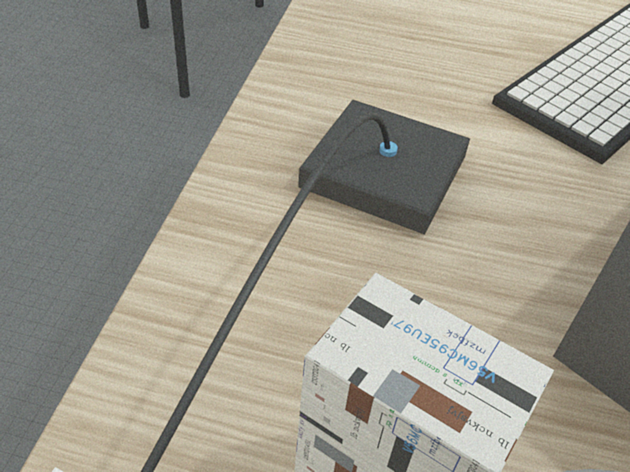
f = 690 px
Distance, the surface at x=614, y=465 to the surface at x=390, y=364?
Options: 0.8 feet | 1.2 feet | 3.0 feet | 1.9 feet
0.8 feet
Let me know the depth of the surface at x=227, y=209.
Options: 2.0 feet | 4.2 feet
2.0 feet
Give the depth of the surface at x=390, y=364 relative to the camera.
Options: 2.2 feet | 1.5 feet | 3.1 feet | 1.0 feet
1.0 feet
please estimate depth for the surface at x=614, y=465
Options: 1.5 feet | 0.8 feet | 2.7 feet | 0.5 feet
1.5 feet
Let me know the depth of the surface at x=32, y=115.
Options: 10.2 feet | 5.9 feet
5.9 feet
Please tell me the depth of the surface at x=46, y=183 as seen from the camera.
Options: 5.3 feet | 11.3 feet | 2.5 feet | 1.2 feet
5.3 feet
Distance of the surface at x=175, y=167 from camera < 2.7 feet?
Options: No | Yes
No
